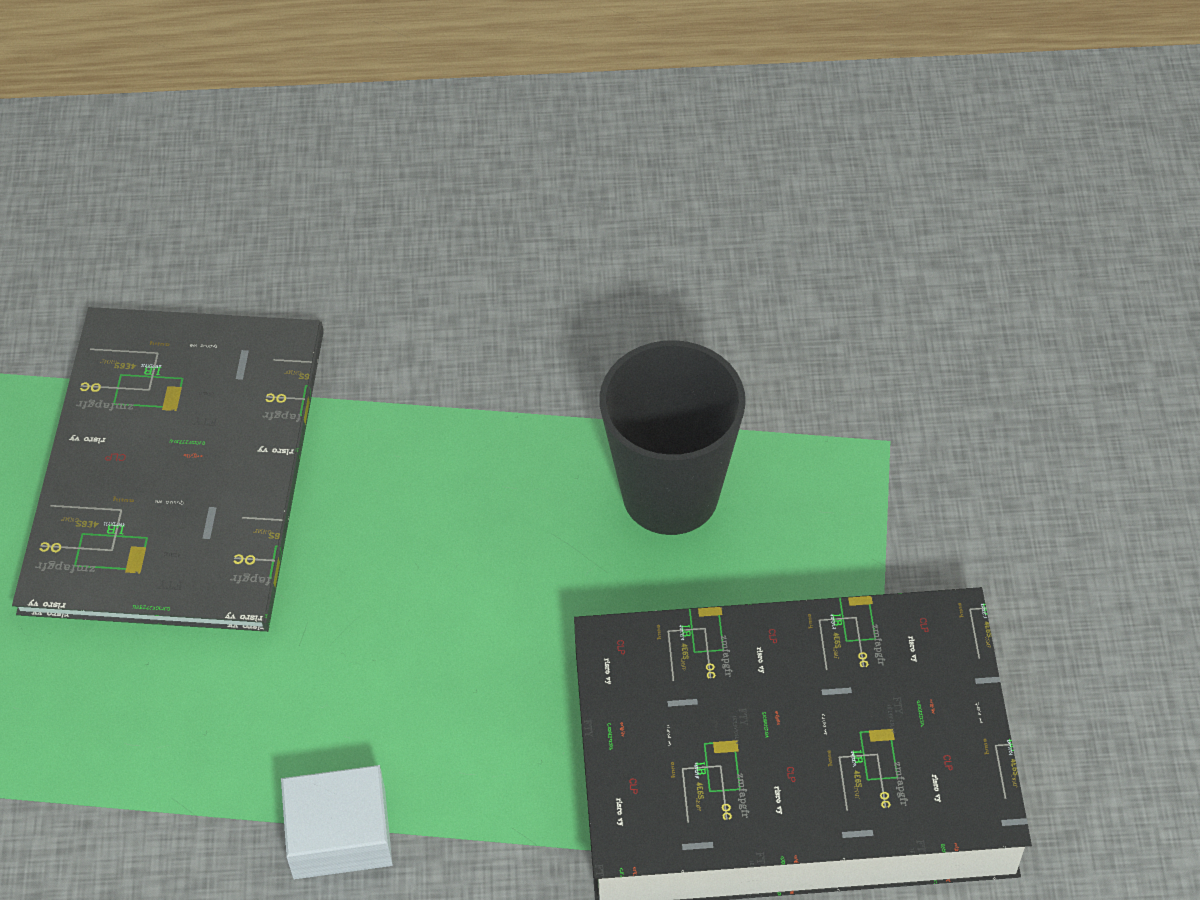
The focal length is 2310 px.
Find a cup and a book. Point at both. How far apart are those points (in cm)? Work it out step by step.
Cup: at (671, 419), depth ≈ 108.4 cm
Book: at (172, 470), depth ≈ 109.6 cm
Offset across the image ≈ 23.7 cm
Depth offset = 109.6 - 108.4 = 1.2 cm
Straight-line distance = √(offset across the image² + depth offset²) = √(23.7² + 1.2²) = 23.7 cm
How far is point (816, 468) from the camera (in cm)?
110.2
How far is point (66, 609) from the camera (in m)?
1.055
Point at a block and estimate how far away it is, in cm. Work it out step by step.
Position in the image: (336, 822)
Opposite edges: (285, 829), (387, 815)
Size in pixels = √((387 - 285)² + (829 - 815)²) = 103 px
Actual size ≈ 4.3 cm
Distance from the camera = focal length · actual size / size in pixels = 2310 · 4.3 / 103 = 96.4 cm
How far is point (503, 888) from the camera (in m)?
0.987
